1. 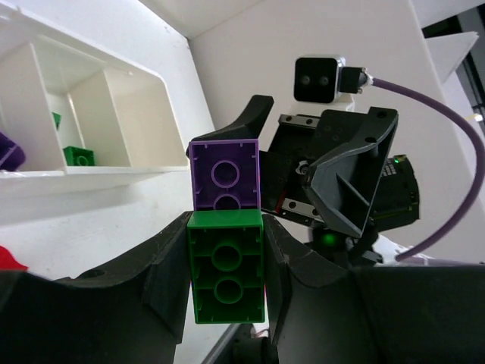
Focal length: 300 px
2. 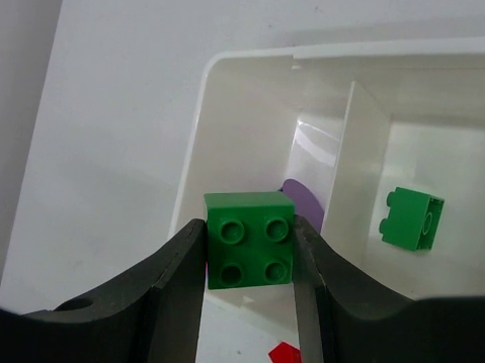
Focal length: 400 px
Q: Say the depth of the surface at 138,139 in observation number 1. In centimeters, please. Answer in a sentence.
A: The depth of the surface at 138,139 in observation number 1 is 43.1 centimeters.
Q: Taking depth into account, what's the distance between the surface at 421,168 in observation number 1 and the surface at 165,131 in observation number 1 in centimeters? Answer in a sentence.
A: The surface at 165,131 in observation number 1 lies at a distance from the surface at 421,168 in observation number 1 of about 60.0 centimeters.
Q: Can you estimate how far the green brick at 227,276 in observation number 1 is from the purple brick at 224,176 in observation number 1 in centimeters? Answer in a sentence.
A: A string stretched from the purple brick at 224,176 in observation number 1 to the green brick at 227,276 in observation number 1 would measure 4.7 centimeters.
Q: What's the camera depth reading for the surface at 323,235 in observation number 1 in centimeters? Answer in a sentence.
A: Along the camera's viewing axis, the surface at 323,235 in observation number 1 is 31.7 centimeters out.
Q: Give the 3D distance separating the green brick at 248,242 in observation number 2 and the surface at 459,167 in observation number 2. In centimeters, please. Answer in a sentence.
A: Going straight from the green brick at 248,242 in observation number 2 to the surface at 459,167 in observation number 2 covers 15.5 centimeters.
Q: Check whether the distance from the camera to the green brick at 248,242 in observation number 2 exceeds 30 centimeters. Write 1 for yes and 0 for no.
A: 0
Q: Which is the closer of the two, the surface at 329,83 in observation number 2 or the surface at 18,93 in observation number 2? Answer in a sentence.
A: Looking at the surface at 329,83 in observation number 2 and the surface at 18,93 in observation number 2, the camera sits closer to the surface at 329,83 in observation number 2.
